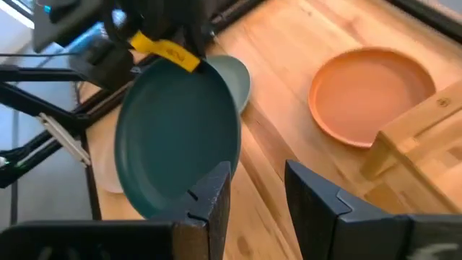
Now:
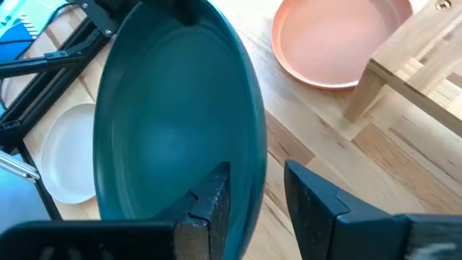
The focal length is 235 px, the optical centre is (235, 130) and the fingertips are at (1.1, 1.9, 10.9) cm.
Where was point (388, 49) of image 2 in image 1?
[394, 126]
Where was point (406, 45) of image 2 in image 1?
[408, 127]
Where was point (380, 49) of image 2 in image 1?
[389, 124]
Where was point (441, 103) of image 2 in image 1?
[429, 176]
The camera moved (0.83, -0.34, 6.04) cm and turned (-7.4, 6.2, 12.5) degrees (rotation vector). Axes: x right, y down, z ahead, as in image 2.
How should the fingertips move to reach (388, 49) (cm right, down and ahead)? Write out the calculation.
Same point in image 1: (394, 126)
Lens distortion: small
Without the rotation = (394, 126) rotated by (7.4, -6.2, -12.5) degrees = (355, 67)
Shift in x = 355 - 388 = -33 px
Pixels from centre = 355 - 235 = 120 px
Depth = (focal length * move right - pixels from centre * move ahead) / shift = (235 * 0.83 - 120 * 6.04) / (-33) = (195.05 - 724.8) / (-33) = -529.75 / (-33) = 16.1 cm
Right of the camera = (x - centre x) * depth / focal length = (388 - 235) * 16.1 / 235 = 10.5 cm
Down from the camera = (y - centre y) * depth / focal length = (49 - 130) * 16.1 / 235 = -5.5 cm
From the fingertips = (right, down, depth) - fingertips = (10.5, -5.5, 16.1) - (1.1, 1.9, 10.9) = (9.4, -7.4, 5.2) cm
Would closing now pinch that exact spot? no
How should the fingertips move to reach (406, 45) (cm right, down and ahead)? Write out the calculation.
Same point in image 1: (408, 127)
Lens distortion: small
Without the rotation = (408, 127) rotated by (7.4, -6.2, -12.5) degrees = (367, 65)
Shift in x = 367 - 406 = -39 px
Pixels from centre = 367 - 235 = 132 px
Depth = (focal length * move right - pixels from centre * move ahead) / shift = (235 * 0.83 - 132 * 6.04) / (-39) = (195.05 - 797.28) / (-39) = -602.23 / (-39) = 15.4 cm
Right of the camera = (x - centre x) * depth / focal length = (406 - 235) * 15.4 / 235 = 11.2 cm
Down from the camera = (y - centre y) * depth / focal length = (45 - 130) * 15.4 / 235 = -5.6 cm
From the fingertips = (right, down, depth) - fingertips = (11.2, -5.6, 15.4) - (1.1, 1.9, 10.9) = (10.1, -7.5, 4.5) cm
Would closing now pinch that exact spot? no
